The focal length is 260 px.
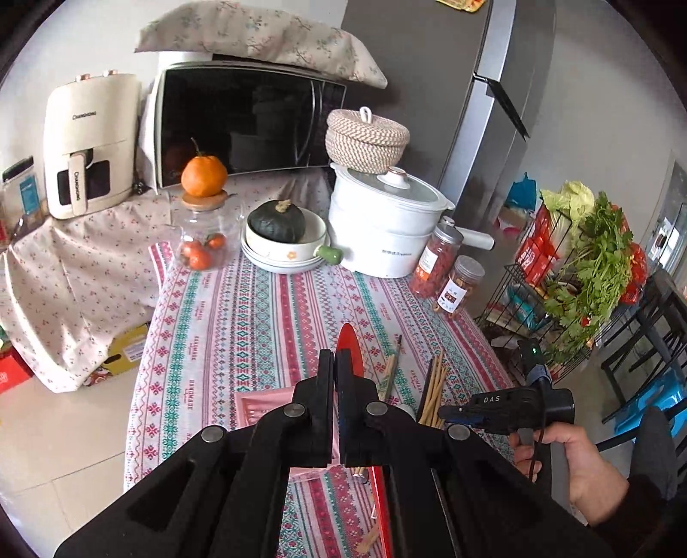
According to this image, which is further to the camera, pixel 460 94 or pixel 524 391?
pixel 460 94

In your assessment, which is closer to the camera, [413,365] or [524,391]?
[524,391]

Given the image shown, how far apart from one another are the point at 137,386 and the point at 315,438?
328mm

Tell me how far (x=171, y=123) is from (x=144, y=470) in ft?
1.790

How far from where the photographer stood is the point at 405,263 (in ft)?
1.702

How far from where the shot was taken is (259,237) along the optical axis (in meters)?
0.433

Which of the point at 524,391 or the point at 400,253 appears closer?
the point at 524,391

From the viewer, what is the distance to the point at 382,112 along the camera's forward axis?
2.284 ft

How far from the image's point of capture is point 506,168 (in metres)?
0.907

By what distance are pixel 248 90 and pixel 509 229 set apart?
281.1 cm

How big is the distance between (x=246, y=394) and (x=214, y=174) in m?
0.355

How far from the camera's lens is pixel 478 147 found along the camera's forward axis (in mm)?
555

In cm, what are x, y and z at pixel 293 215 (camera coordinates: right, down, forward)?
(-7.8, -13.6, 46.3)

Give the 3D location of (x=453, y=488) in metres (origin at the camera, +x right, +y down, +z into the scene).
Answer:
(0.031, 0.053, 0.050)

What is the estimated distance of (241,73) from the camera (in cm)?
36.8

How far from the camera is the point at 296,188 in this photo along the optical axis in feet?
2.375

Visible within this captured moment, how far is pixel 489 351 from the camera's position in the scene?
0.447m

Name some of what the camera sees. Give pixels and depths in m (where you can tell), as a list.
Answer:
- woven basket [365, 140]: 0.426 m
- dark squash [277, 221]: 0.443 m
- orange [204, 176]: 0.366 m
- red utensil [353, 345]
- patterned tablecloth [257, 309]: 0.412 m
- microwave [249, 125]: 0.471 m
